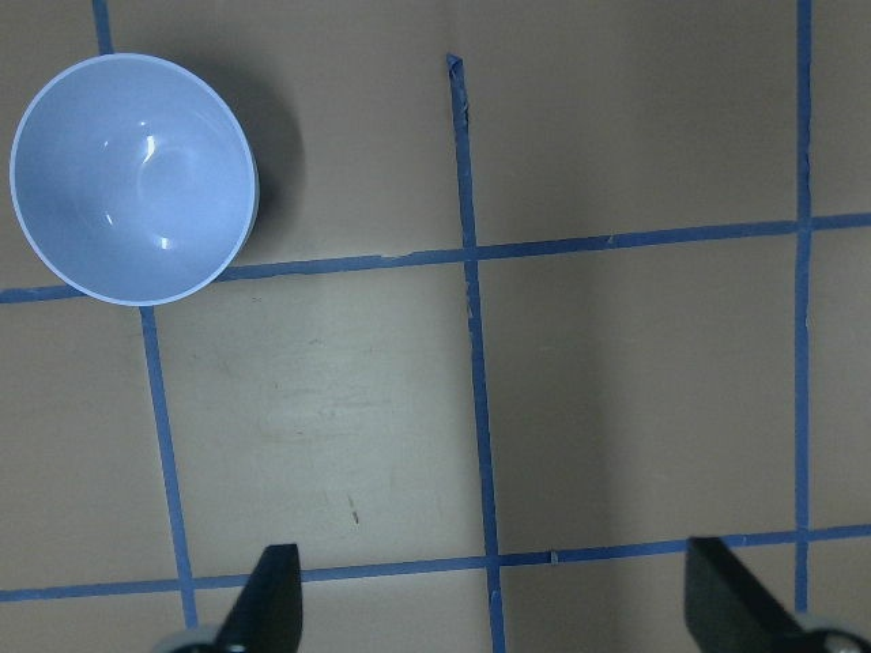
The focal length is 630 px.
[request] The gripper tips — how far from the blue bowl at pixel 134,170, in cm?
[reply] 39.5
